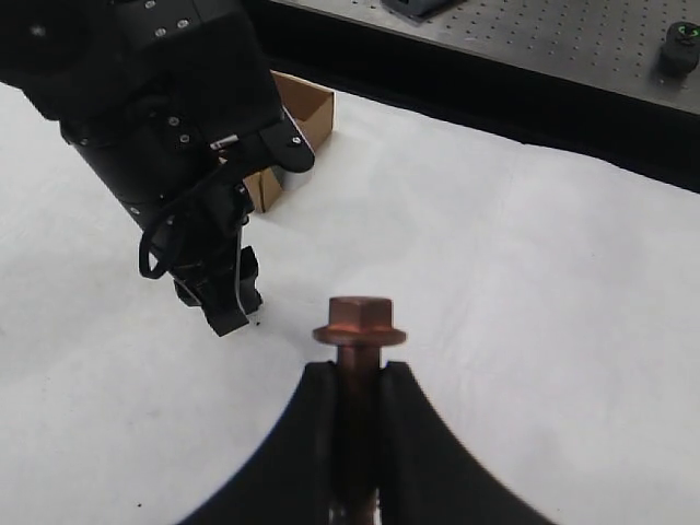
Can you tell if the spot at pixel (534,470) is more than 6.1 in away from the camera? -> Yes.
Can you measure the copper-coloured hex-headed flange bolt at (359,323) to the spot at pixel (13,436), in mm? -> About 382 mm.
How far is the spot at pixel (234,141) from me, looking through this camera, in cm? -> About 28 cm.
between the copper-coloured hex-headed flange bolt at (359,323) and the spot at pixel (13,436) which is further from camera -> The spot at pixel (13,436).
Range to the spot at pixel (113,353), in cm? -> About 42 cm.
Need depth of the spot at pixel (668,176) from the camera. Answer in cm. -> About 63 cm.
